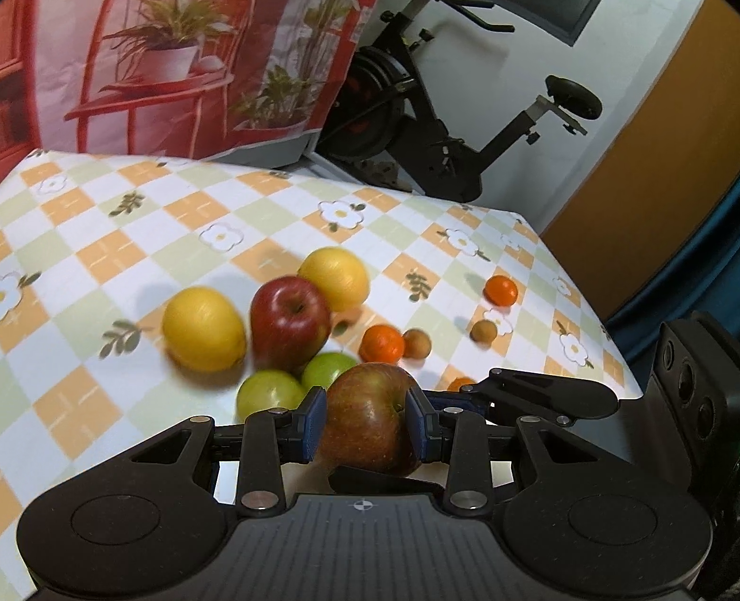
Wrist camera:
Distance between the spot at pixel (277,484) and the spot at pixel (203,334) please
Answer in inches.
6.6 inches.
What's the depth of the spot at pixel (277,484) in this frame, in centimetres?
6.5 centimetres.
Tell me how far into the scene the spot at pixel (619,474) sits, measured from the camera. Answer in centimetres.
5.7 centimetres.
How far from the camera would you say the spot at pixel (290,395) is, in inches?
8.3 inches.
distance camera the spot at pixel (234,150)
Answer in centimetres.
96.7 centimetres.
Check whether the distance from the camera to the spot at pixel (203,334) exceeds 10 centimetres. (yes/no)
Yes.
